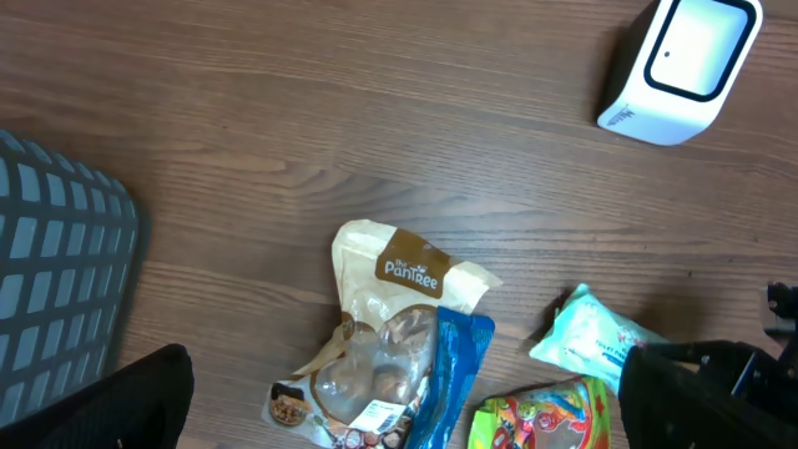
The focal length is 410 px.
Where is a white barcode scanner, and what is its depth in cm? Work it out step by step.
Position in the image: (680, 65)
Edges: (625, 37), (730, 88)
Span in pixels = √((730 - 625)² + (88 - 37)²) = 117 px
Actual span ≈ 10.4 cm
Distance = focal length × actual span / span in pixels = 410 × 10.4 / 117 = 36.4 cm
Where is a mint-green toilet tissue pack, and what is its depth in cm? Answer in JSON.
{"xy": [599, 339], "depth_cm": 37.7}
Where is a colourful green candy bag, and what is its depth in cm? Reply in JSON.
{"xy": [543, 418], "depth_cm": 36.2}
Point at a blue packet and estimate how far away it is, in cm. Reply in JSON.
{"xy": [449, 376], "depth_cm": 36.5}
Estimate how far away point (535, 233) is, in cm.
41.5
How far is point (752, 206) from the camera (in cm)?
42.2
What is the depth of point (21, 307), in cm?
24.7
